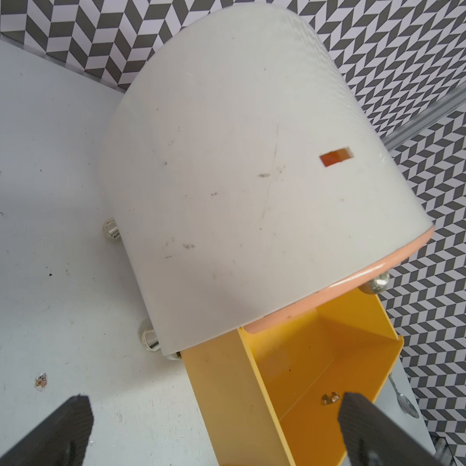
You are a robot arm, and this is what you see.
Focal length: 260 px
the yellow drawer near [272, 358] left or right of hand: right
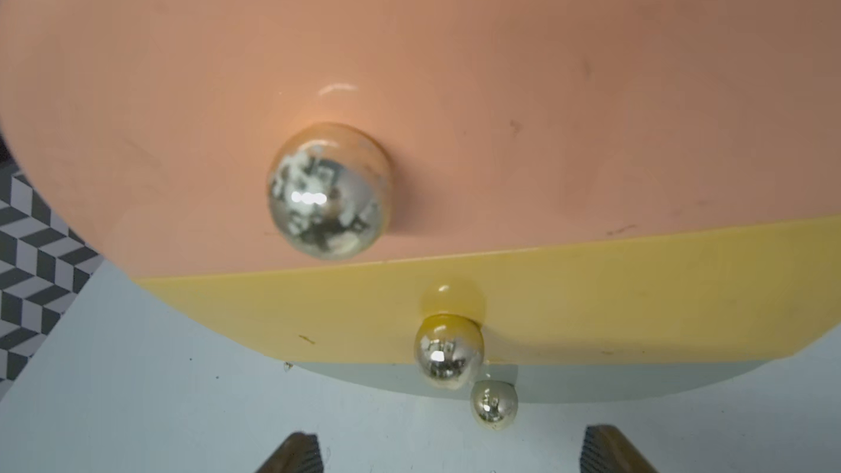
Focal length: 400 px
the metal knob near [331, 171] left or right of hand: left
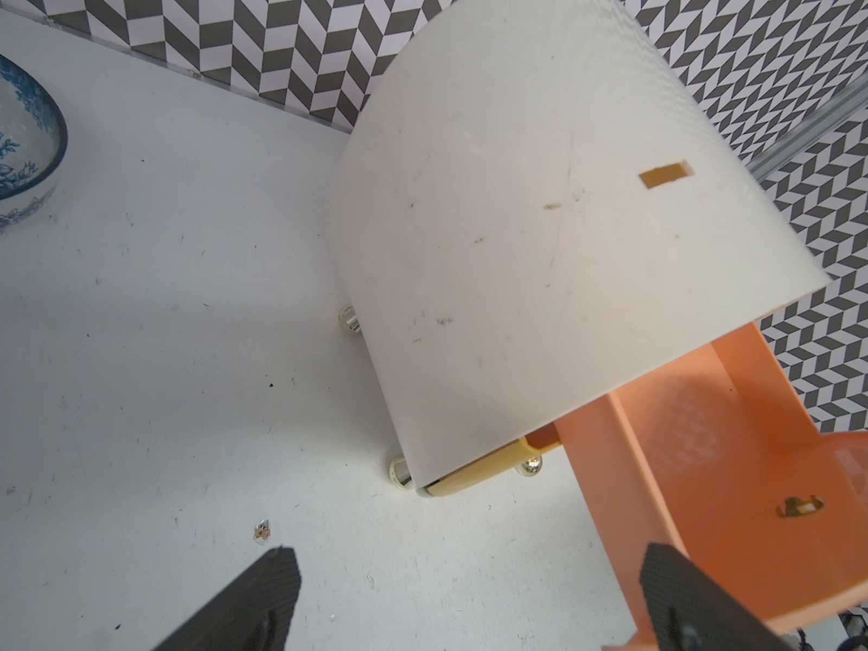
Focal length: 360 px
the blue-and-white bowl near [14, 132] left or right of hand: left
